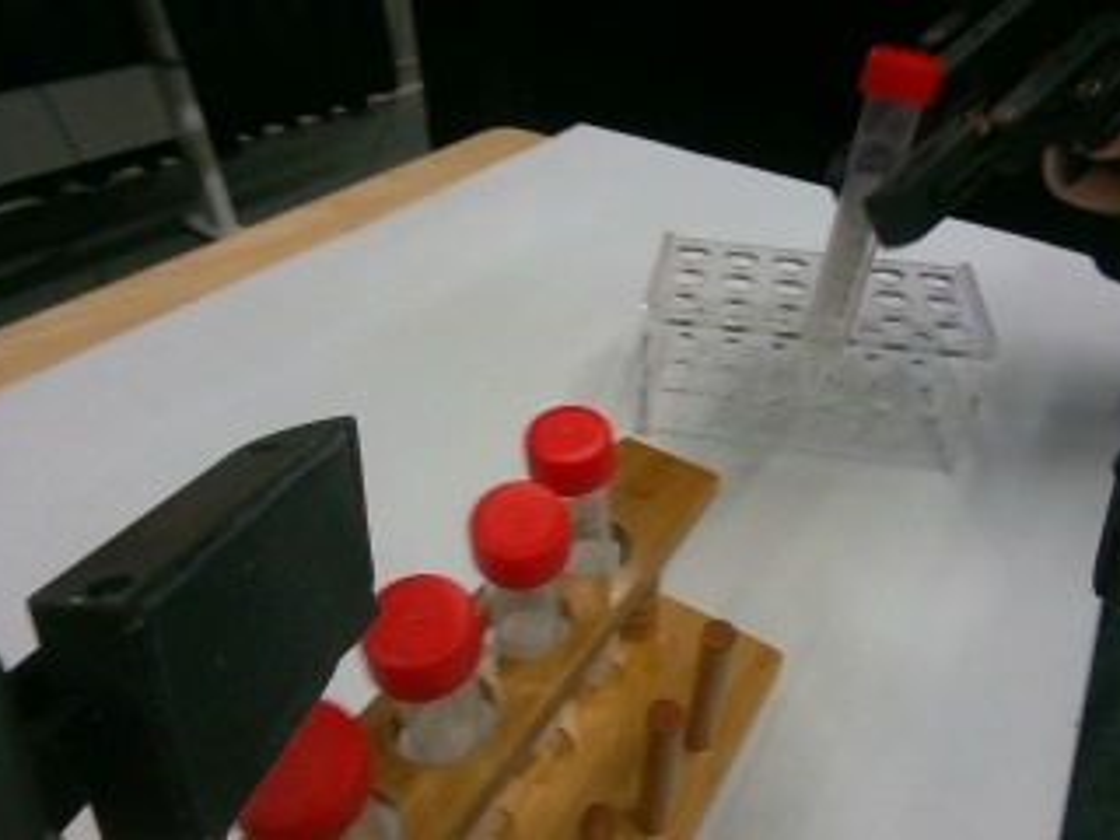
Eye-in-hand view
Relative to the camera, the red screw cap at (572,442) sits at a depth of 0.174 metres.
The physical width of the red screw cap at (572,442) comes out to 0.019 metres.
